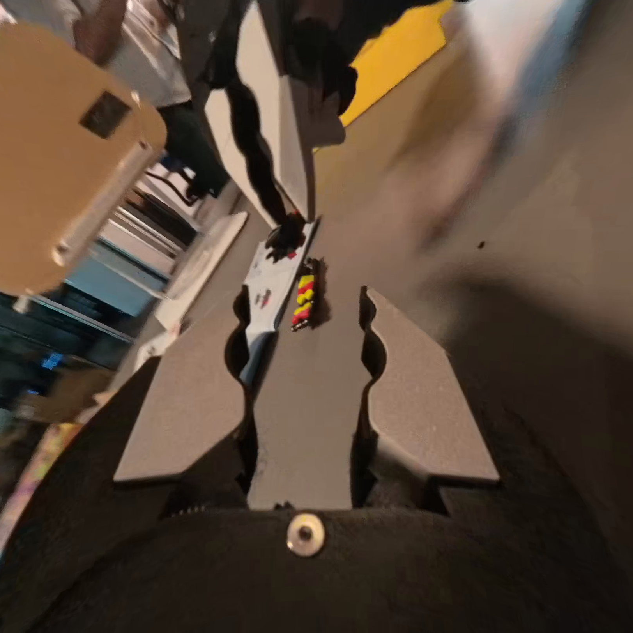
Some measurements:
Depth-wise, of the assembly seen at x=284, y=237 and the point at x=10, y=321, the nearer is the assembly seen at x=284, y=237.
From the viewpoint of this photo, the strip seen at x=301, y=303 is 25 cm away.
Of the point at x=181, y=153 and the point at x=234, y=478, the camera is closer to the point at x=234, y=478.
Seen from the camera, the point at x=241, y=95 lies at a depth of 18 cm.
